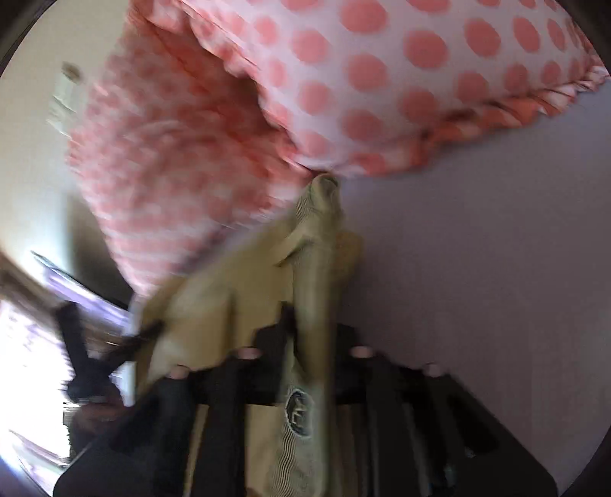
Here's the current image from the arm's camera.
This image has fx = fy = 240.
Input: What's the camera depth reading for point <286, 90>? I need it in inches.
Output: 6.1 inches
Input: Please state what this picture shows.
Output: The picture shows a piece of olive-tan fabric near a black gripper, above a greyish surface with pink-patterned pillows on it.
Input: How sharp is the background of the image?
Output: Blurry and out of focus
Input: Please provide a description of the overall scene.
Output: A black gripper extends into the view from the bottom, with draped olive-tan fabric at its jaws. Beyond it lies a plain greyish-purple surface, with pillows in pink and white patterns, one of them polka-dotted with a ruffled edge. Bright light enters at the lower left, where another dark device is partly visible.
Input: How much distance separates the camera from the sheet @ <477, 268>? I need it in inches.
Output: 3.6 inches
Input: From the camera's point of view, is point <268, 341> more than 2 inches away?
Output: yep
